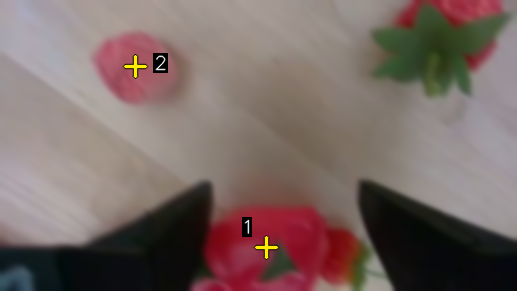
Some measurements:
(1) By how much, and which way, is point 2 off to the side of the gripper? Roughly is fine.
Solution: left 6 cm
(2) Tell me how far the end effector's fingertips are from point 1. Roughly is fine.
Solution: approximately 3 cm
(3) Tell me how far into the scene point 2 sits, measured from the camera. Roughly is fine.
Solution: approximately 10 cm
